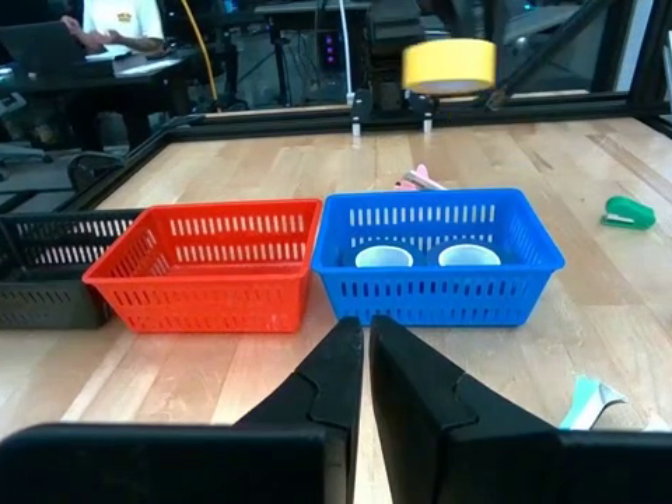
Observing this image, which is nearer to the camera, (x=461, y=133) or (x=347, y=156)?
(x=347, y=156)

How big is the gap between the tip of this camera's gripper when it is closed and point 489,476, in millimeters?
64

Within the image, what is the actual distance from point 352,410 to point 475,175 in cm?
51.8

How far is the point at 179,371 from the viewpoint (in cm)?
29.6

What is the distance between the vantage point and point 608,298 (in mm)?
334

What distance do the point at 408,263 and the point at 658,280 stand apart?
0.617 feet

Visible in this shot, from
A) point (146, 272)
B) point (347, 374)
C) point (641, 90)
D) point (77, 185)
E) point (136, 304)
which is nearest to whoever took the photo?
point (347, 374)

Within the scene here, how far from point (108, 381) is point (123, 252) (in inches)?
3.85

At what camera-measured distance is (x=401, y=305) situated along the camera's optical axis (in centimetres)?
30.3

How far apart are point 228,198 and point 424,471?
500 mm

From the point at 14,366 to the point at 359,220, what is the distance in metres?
0.278

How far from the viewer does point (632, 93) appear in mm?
683

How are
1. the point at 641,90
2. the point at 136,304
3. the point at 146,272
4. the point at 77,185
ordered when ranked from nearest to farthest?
the point at 136,304 < the point at 146,272 < the point at 77,185 < the point at 641,90

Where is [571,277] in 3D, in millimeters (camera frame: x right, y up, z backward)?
(184, -20, -358)

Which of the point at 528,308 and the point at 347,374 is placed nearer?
the point at 347,374

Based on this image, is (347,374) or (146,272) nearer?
(347,374)

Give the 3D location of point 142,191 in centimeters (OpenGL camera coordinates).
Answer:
(-24.9, 7.8, -57.3)

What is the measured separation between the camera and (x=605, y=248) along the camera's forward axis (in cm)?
39.0

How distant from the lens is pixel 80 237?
0.402 m

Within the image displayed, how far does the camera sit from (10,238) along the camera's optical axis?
40.5 cm

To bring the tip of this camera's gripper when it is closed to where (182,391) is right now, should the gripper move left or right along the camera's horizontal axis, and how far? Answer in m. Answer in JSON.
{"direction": "left", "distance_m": 0.103}

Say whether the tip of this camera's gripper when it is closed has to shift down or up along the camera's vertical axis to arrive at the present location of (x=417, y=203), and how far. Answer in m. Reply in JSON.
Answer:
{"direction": "up", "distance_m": 0.060}

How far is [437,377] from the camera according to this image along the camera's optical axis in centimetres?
7.3

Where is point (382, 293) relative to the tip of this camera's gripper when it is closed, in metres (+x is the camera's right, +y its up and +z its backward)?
(0.024, -0.007, -0.186)

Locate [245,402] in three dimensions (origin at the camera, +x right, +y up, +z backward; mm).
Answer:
(-55, -91, -271)

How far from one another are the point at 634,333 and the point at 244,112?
69.6cm

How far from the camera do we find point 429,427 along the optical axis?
0.208 feet
